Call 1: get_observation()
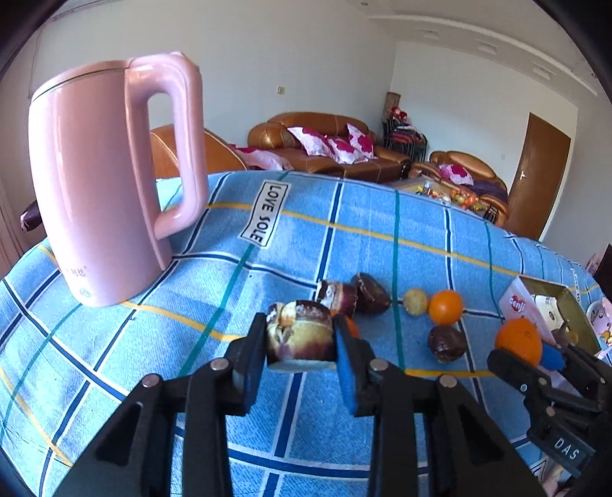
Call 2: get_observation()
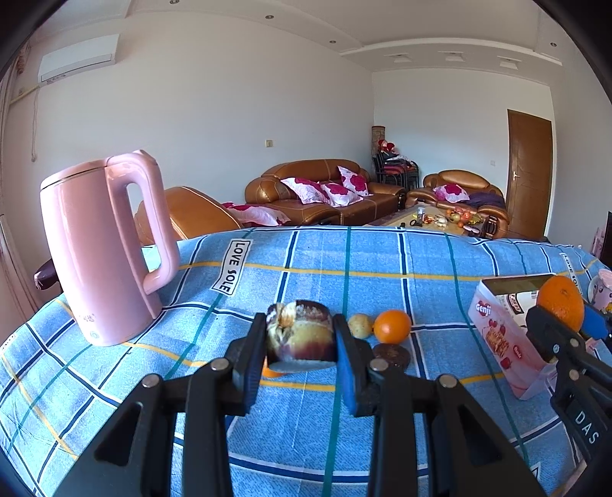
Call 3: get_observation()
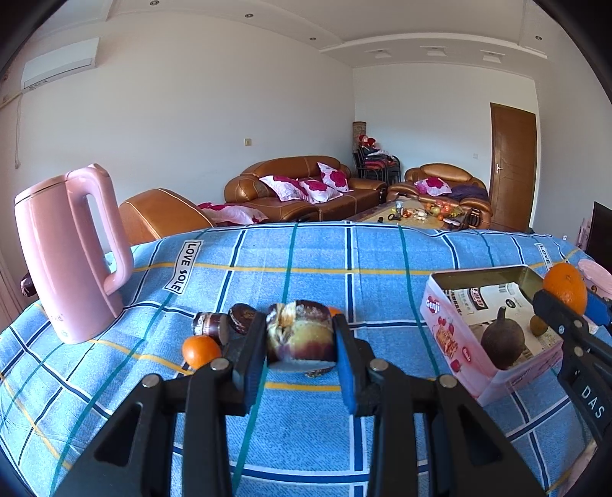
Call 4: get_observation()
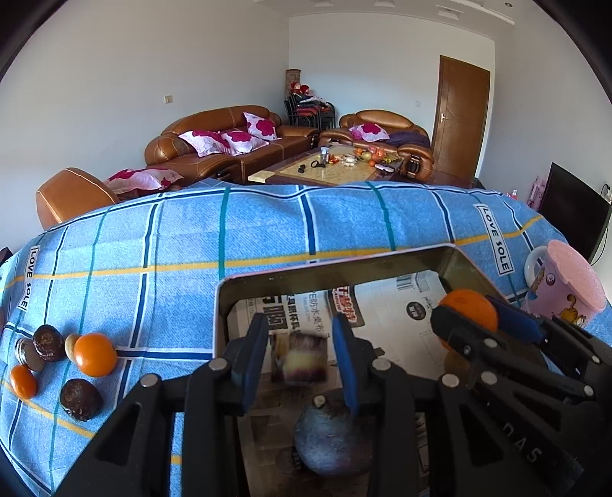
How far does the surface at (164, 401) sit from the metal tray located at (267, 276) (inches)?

4.2

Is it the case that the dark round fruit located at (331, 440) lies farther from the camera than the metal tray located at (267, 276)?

no

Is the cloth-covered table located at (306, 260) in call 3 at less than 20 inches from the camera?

yes

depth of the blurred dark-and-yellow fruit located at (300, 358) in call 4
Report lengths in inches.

5.6

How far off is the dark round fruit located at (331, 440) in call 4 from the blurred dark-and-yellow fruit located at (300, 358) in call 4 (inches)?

2.7

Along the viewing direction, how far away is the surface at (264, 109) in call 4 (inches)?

109.6

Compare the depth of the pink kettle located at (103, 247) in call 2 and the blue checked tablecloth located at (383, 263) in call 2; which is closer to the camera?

pink kettle

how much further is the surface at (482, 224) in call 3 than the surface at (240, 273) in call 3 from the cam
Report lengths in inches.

79.0

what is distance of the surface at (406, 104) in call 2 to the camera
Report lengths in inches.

126.7

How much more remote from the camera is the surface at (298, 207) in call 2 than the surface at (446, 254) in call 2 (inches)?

67.6

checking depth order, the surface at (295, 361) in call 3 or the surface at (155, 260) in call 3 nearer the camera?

surface at (295, 361) in call 3

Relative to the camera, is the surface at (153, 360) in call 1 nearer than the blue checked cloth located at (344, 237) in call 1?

yes

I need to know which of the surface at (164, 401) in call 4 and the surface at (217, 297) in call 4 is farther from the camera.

surface at (217, 297) in call 4

